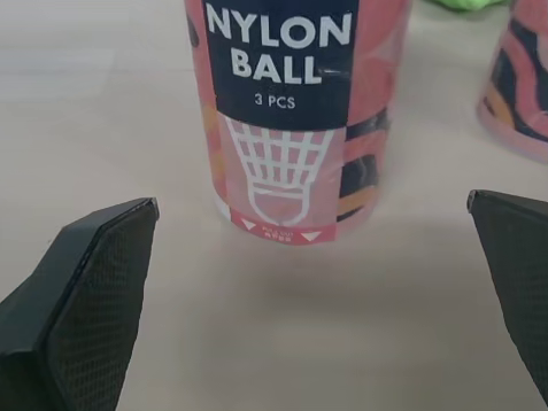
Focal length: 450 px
far object pixel (530, 238) vs pixel (303, 366): pixel (303, 366)
far object pixel (530, 250) vs pixel (296, 47): pixel (296, 47)
pixel (238, 215) z-depth (millimeters): 162
3D dist pixel (296, 47) to pixel (530, 250) (millimeters): 70
